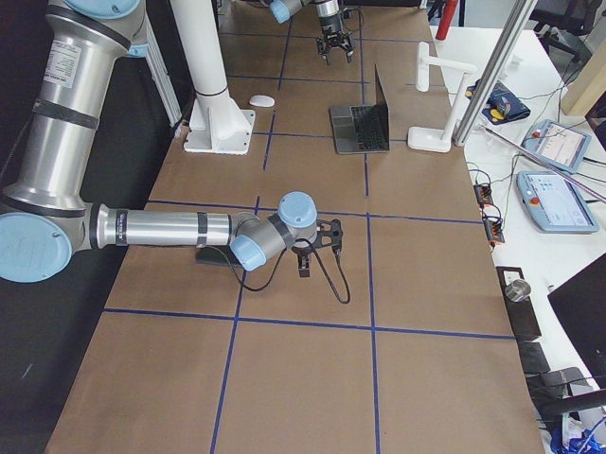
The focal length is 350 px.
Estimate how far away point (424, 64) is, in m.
1.171
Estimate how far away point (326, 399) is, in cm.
89.9
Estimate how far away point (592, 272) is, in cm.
84.9
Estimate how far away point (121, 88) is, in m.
1.195
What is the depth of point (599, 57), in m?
1.530
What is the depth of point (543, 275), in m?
1.216
